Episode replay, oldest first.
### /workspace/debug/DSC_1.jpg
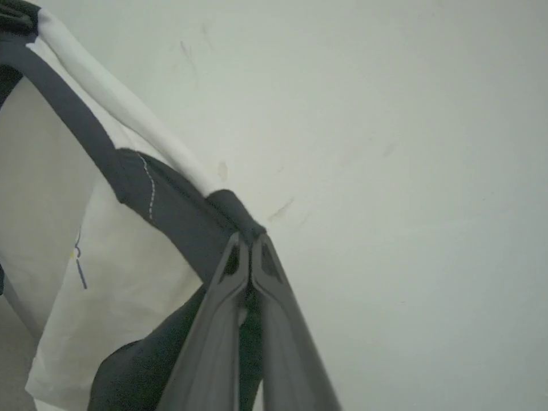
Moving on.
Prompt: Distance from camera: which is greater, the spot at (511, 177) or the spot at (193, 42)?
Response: spot at (193, 42)

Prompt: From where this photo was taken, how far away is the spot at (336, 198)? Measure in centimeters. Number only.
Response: 20.7

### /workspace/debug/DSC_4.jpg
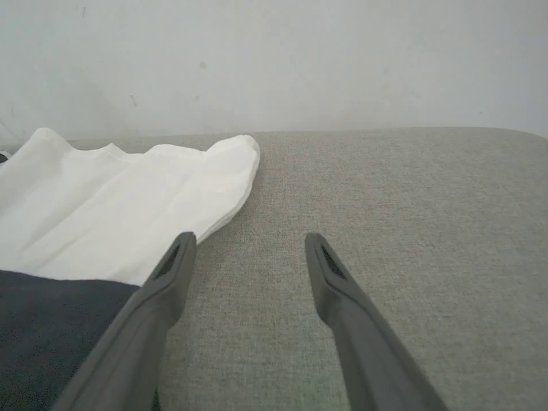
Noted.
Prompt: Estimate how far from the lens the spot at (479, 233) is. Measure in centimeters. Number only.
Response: 18.5

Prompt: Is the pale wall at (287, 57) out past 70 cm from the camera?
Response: No.

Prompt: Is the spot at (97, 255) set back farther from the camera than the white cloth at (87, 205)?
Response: No.

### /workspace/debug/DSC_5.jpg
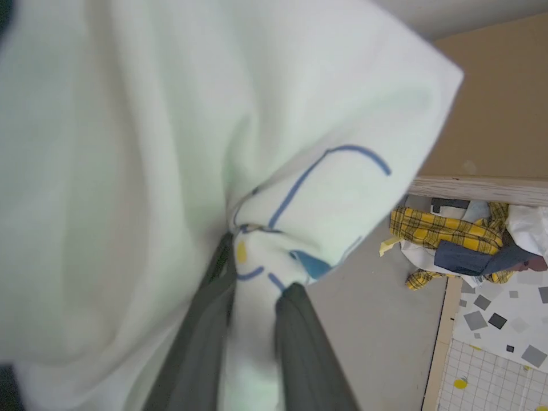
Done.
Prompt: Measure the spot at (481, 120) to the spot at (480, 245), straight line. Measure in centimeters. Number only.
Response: 77.4

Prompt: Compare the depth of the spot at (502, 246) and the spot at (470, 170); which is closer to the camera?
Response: spot at (470, 170)

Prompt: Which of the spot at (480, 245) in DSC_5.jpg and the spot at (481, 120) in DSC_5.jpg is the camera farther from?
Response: spot at (480, 245) in DSC_5.jpg

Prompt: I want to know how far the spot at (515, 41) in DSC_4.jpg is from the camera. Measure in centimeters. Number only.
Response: 38.5

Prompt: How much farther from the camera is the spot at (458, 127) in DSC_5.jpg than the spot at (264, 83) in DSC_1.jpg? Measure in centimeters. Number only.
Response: 24.5

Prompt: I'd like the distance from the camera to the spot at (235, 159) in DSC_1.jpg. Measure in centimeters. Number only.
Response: 22.7

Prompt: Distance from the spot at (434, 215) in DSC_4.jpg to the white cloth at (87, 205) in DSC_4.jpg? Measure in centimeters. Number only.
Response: 25.2

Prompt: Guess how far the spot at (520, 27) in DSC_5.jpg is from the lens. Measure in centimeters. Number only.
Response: 39.0

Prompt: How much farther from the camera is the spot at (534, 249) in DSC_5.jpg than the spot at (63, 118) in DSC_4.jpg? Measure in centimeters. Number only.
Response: 46.0

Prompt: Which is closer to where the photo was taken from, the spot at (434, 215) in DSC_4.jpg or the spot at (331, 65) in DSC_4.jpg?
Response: spot at (434, 215) in DSC_4.jpg

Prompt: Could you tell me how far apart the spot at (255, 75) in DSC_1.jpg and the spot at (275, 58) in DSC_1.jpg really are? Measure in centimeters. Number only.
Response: 1.9

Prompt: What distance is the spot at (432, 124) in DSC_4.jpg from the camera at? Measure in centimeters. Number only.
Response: 47.3

